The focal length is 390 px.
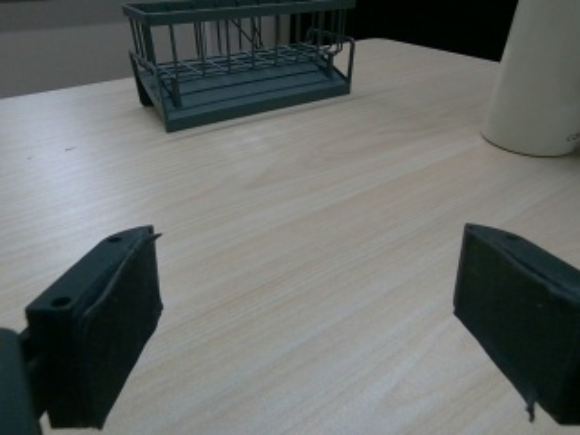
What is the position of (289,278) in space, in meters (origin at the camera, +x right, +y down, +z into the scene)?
(-0.001, 0.035, 0.229)

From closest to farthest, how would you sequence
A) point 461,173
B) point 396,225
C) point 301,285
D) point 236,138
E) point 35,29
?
point 301,285
point 396,225
point 461,173
point 236,138
point 35,29

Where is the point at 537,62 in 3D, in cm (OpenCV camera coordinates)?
(20.9, -13.1, 33.8)

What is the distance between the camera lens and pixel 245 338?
193 millimetres

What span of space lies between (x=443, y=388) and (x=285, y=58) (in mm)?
473

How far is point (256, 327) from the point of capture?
19.9 cm

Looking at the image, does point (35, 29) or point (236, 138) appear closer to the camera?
point (236, 138)

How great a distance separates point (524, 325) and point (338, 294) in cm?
14.3

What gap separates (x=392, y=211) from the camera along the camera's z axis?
0.29 m

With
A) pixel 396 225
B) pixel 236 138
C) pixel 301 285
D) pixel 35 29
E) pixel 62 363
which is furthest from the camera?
pixel 35 29

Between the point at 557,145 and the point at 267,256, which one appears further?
the point at 557,145

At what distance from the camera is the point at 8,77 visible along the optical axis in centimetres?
128.7

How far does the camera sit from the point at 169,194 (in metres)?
0.30

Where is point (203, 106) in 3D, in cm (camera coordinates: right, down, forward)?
(-9.5, -12.2, 42.8)

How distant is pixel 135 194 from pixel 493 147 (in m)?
0.34

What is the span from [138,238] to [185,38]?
1.78 m

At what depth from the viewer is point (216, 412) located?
0.530 feet

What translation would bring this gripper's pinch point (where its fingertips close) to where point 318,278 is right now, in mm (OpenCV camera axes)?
(10, 28, 116)

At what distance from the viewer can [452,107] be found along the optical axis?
488 millimetres

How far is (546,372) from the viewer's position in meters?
0.07

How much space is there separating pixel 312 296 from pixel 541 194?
0.22 meters

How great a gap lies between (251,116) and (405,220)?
240mm

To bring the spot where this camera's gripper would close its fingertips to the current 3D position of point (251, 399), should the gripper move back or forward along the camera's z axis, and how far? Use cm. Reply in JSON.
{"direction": "forward", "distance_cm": 5.3}

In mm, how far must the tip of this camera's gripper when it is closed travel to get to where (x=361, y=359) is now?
96

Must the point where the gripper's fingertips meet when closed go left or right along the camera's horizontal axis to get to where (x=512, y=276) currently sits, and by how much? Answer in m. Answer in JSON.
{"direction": "right", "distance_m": 0.040}

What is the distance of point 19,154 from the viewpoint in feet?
1.17

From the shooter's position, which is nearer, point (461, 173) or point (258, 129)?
point (461, 173)
